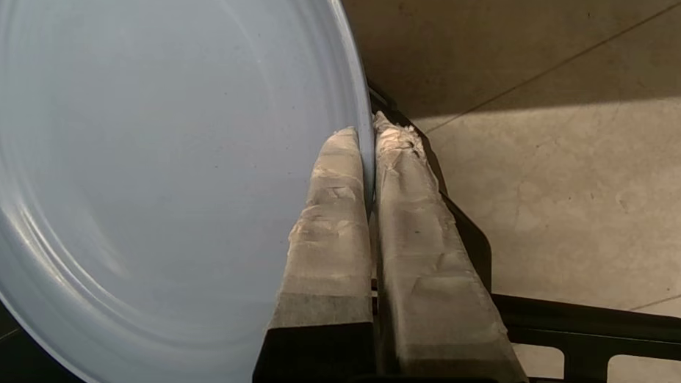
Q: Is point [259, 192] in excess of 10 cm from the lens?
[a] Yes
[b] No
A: [a] Yes
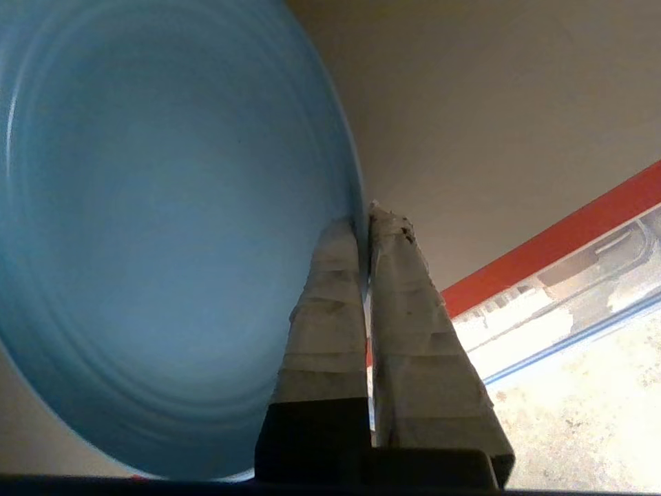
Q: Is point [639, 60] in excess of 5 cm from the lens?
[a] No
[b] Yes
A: [b] Yes
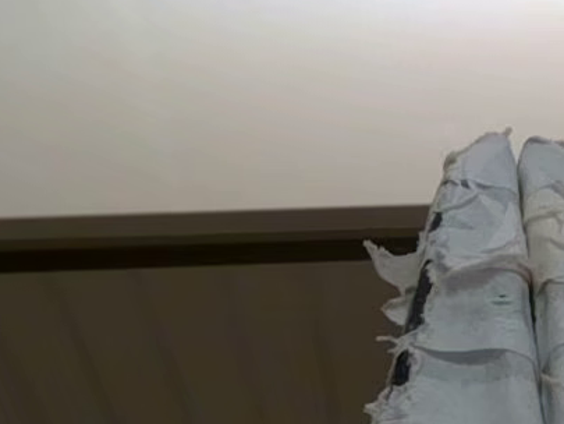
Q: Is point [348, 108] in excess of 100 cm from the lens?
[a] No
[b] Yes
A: [a] No
